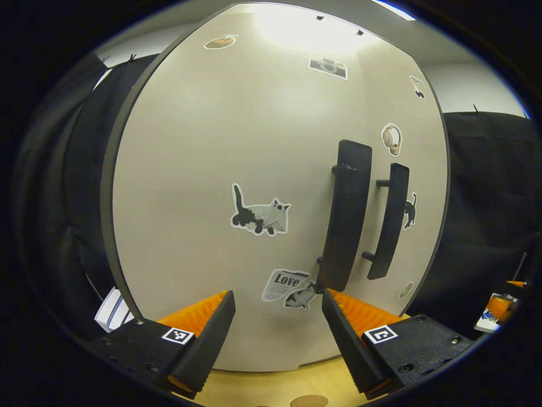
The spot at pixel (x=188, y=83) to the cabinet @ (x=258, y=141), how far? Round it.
10 cm
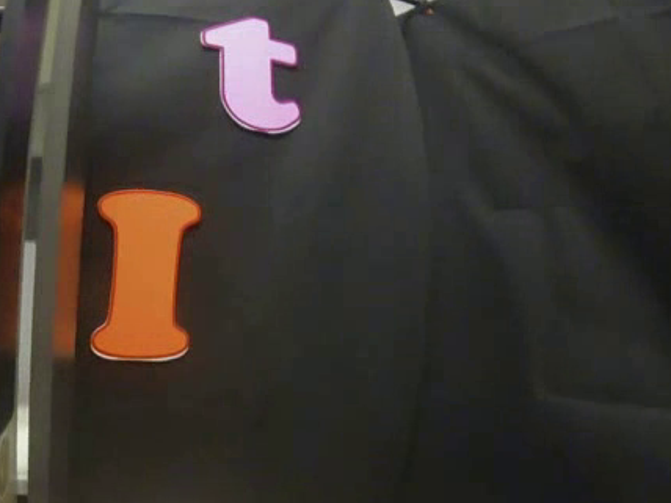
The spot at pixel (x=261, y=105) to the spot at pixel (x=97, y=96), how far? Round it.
31 cm
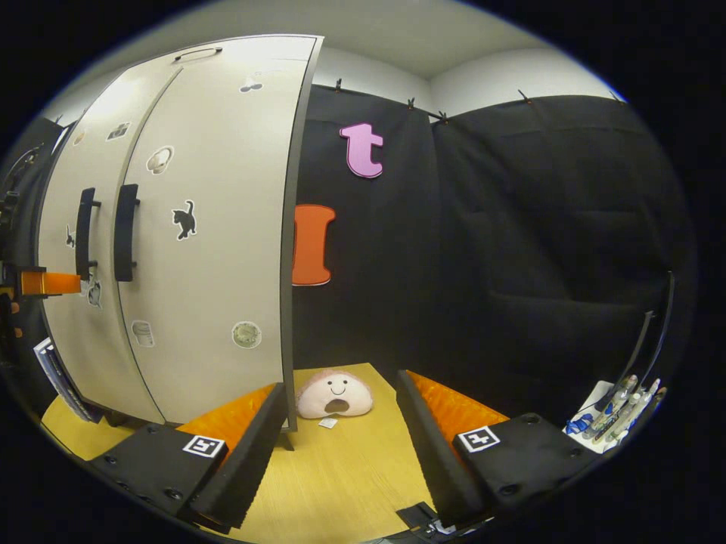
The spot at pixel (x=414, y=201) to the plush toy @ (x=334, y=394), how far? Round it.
88 cm
